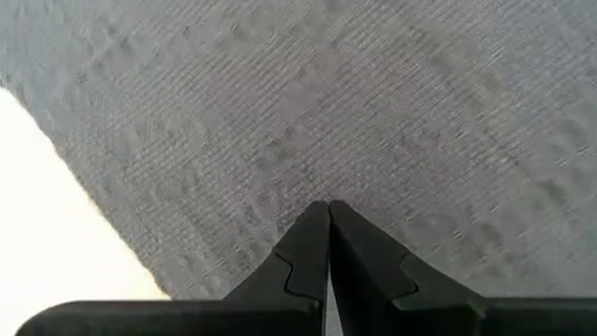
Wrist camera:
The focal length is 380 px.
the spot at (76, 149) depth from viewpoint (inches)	5
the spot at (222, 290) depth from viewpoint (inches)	5
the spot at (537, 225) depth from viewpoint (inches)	4
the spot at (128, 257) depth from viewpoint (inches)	5
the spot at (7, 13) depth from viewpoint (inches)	5
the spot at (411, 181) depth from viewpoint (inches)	4
